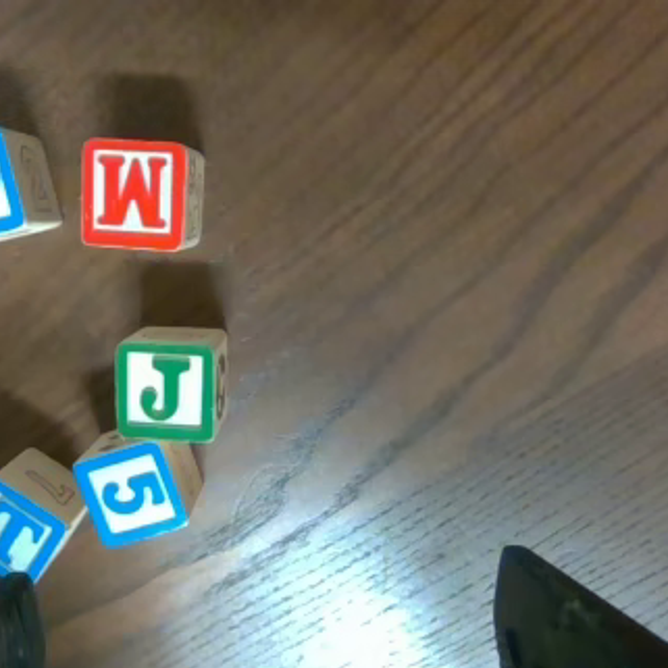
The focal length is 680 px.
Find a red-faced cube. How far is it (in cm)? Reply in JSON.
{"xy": [142, 175], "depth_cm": 19.1}
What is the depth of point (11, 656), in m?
0.08
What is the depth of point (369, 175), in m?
0.21
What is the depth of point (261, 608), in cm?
25.2
